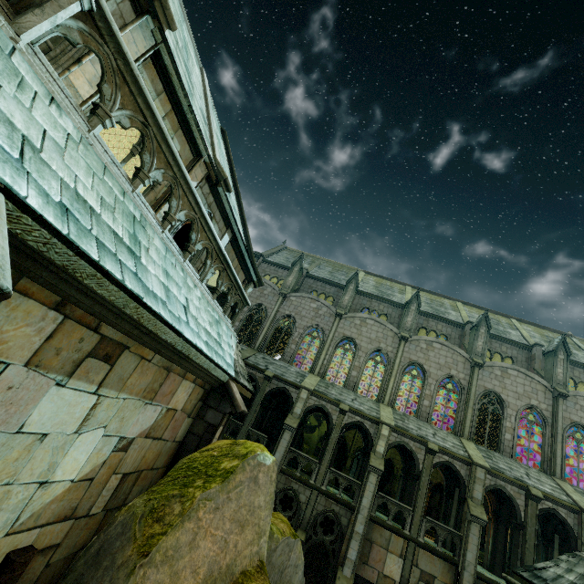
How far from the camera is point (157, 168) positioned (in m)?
4.94

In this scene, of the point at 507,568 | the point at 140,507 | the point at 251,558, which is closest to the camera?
the point at 140,507

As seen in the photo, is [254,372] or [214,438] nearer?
[214,438]

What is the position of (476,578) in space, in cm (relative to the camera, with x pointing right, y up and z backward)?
(1028, -1592, -1625)

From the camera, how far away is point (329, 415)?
69.4 feet

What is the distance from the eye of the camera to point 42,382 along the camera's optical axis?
10.9 ft

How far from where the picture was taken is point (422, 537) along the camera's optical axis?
1727 cm

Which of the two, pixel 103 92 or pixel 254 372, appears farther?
pixel 254 372

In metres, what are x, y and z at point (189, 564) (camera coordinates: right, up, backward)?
(-1.36, -3.61, -3.87)

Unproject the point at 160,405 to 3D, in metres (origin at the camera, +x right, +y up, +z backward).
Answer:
(-2.57, -2.21, -5.69)

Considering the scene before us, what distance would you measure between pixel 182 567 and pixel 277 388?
1898cm

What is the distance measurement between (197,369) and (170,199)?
347 centimetres

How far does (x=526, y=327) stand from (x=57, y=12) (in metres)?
42.2

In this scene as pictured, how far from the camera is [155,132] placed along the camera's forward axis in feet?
15.3

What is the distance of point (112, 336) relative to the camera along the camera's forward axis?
404 cm

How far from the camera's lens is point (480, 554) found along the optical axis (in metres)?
29.4

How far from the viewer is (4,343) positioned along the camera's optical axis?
2832 millimetres

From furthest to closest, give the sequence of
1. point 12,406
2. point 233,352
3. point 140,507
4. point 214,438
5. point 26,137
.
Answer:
point 233,352
point 214,438
point 140,507
point 12,406
point 26,137

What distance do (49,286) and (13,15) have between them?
8.71ft

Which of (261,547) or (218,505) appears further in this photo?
(261,547)

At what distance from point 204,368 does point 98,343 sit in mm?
2629

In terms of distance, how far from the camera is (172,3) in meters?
9.20

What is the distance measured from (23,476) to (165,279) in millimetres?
3040
